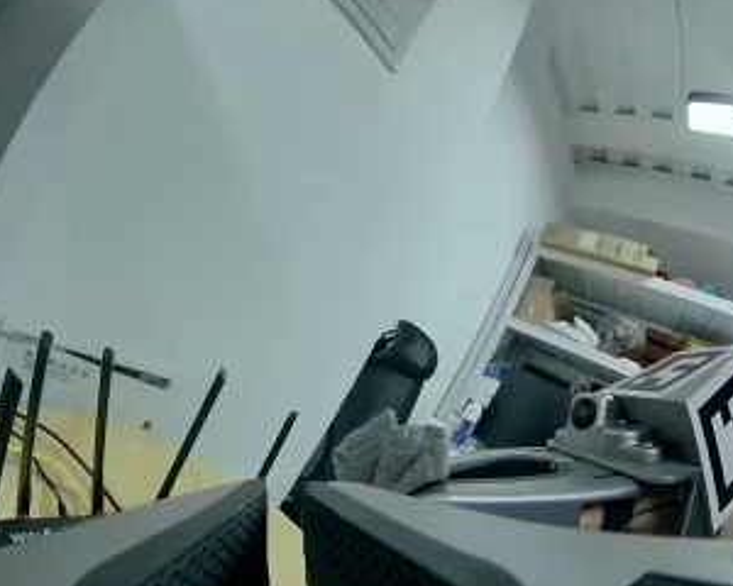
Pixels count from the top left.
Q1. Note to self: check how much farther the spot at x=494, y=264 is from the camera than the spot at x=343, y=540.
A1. about 72.1 inches

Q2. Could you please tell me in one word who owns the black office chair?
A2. Unknown

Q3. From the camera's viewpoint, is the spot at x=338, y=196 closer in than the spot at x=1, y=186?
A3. no

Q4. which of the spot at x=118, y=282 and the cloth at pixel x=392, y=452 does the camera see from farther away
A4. the spot at x=118, y=282

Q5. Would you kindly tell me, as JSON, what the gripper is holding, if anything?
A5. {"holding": null}

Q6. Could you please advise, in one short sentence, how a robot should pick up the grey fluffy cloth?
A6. Pinch a raised fold of the cloth gently between the fingers and lift it slowly.

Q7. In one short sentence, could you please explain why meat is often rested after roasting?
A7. Resting lets the juices settle back through the meat, so less is lost when it is carved.

